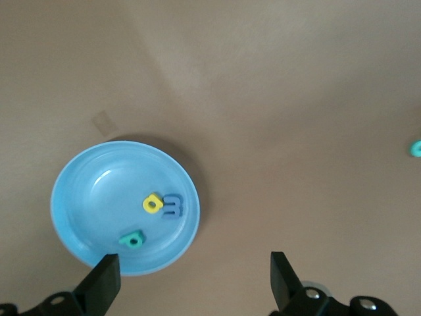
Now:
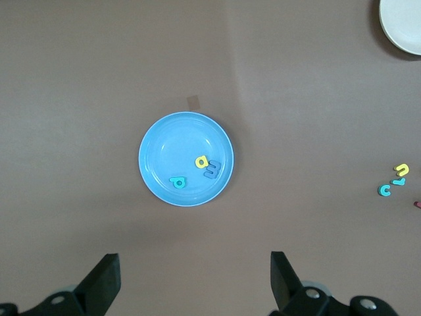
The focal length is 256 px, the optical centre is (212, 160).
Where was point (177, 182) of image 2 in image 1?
[131, 241]
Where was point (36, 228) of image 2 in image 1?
out of view
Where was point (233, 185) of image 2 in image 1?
[210, 216]
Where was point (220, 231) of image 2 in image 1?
[214, 276]
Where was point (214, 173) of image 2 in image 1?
[176, 212]
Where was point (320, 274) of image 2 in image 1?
[358, 277]
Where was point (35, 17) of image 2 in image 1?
out of view
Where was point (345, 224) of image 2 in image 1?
[374, 209]
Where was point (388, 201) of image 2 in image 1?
out of view
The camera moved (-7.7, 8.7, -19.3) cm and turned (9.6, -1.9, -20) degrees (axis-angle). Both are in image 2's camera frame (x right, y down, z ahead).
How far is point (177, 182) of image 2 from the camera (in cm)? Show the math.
Match in image 1: (131, 241)
Lens distortion: small
Corrected for the turn = (131, 241) rotated by (-9.6, 1.9, 20) degrees = (104, 255)
Disparity in x = 104 - 177 = -73 px
Pixels from centre = 104 - 212 = -108 px
Depth = (focal length × move right - pixels from centre × move ahead) / disparity = (256 × (-7.7) - (-108) × (-19.3)) / (-73) = (-1971.2 - 2084.4) / (-73) = -4055.6 / (-73) = 55.6 cm
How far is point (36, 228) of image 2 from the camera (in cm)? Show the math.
Match in image 1: out of view, so can't triangulate
Depth by eye ≈ 57.4 cm
